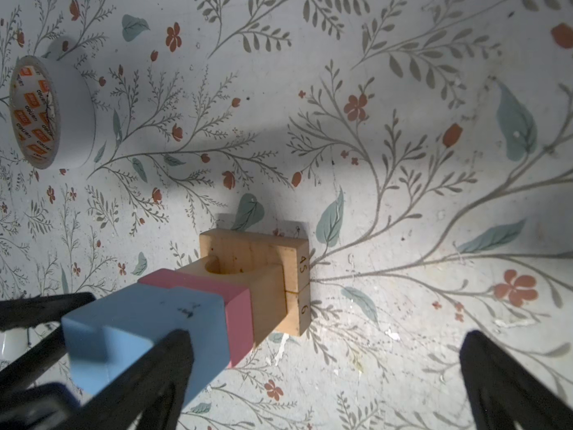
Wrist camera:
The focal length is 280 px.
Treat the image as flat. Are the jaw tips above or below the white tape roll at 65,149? In the image, the jaw tips are below the white tape roll at 65,149.
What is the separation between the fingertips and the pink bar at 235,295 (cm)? I'd put it at 4.8 centimetres.
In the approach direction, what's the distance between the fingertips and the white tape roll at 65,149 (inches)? About 6.4 inches, forward only.
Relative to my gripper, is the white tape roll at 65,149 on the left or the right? Should be left.
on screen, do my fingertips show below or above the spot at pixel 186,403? The fingertips appear above the spot at pixel 186,403 in the 2D image.
